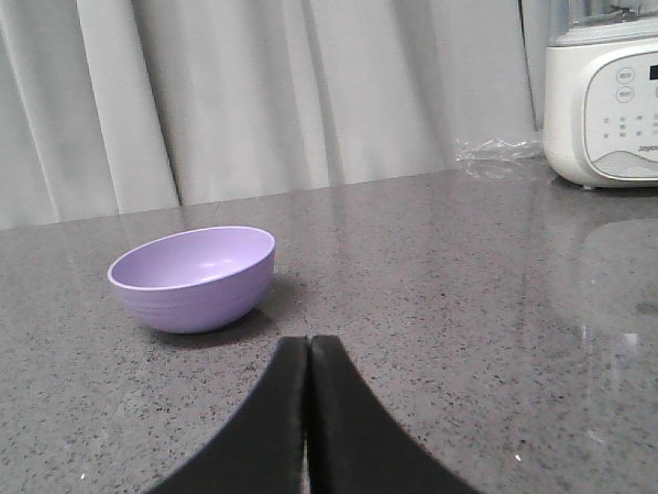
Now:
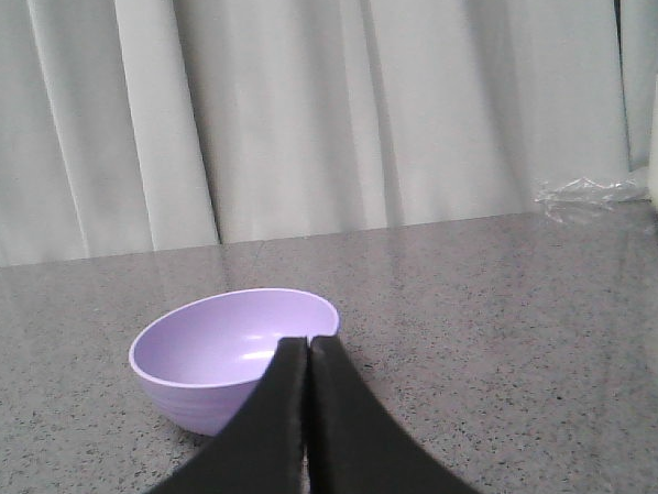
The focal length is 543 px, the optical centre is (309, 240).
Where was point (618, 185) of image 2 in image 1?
[525, 143]
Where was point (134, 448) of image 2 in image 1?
[115, 348]
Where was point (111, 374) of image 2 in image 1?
[91, 304]
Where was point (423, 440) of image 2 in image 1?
[338, 327]
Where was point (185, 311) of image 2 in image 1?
[151, 246]
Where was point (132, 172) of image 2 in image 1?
[96, 142]
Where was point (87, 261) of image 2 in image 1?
[57, 225]
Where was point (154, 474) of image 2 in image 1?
[132, 362]
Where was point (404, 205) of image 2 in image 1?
[344, 167]
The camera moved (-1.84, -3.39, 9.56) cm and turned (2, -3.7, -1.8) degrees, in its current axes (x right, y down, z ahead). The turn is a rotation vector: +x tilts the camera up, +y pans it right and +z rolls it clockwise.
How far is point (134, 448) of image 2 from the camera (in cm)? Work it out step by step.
Same point in image 1: (115, 348)
Lens distortion: small
With the camera's turn undone = (115, 348) rotated by (-2, 3.7, 1.8) degrees = (149, 360)
Shift in y = 360 - 448 = -88 px
Pixels from centre = 360 - 240 = 120 px
Depth = (focal length * move down - pixels from centre * move ahead) / shift = (543 * (-3.39) - 120 * 9.56) / (-88) = (-1840.77 - 1147.2) / (-88) = -2987.97 / (-88) = 34.0 cm
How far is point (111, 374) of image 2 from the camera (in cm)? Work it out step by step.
Same point in image 1: (91, 304)
Lens distortion: small
With the camera's turn undone = (91, 304) rotated by (-2, 3.7, 1.8) degrees = (128, 315)
Shift in y = 315 - 374 = -59 px
Pixels from centre = 315 - 240 = 75 px
Depth = (focal length * move down - pixels from centre * move ahead) / shift = (543 * (-3.39) - 75 * 9.56) / (-59) = (-1840.77 - 717) / (-59) = -2557.77 / (-59) = 43.4 cm
